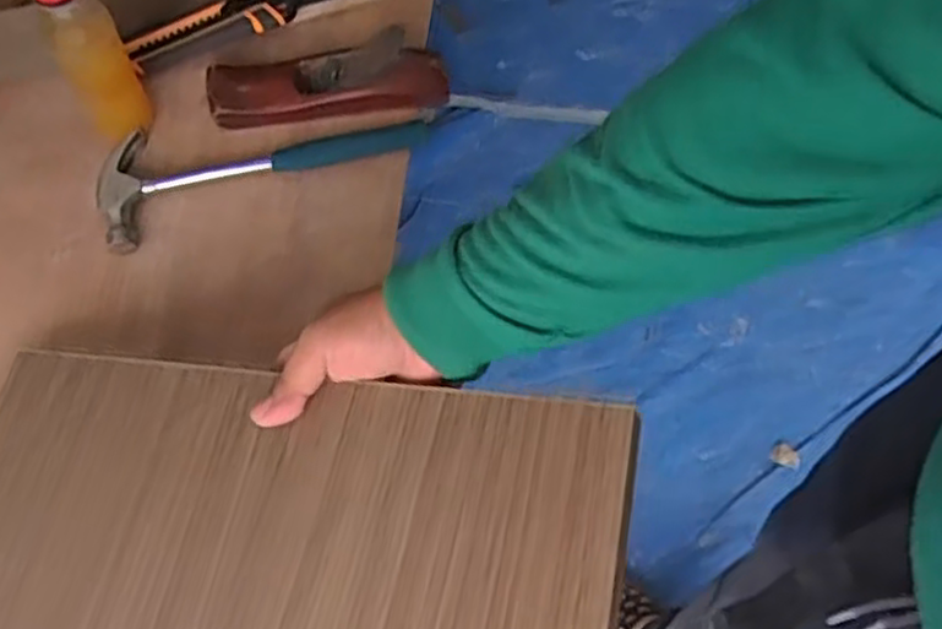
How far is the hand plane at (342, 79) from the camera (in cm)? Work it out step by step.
Edge pixels: (205, 87), (445, 69)
Actual span ≈ 19.7 cm
Span in pixels = √((445 − 205)² + (87 − 69)²) = 241 px
Focal length ≈ 890 px
Distance from the camera = focal length × actual span / span in pixels = 890 × 19.7 / 241 = 72.8 cm
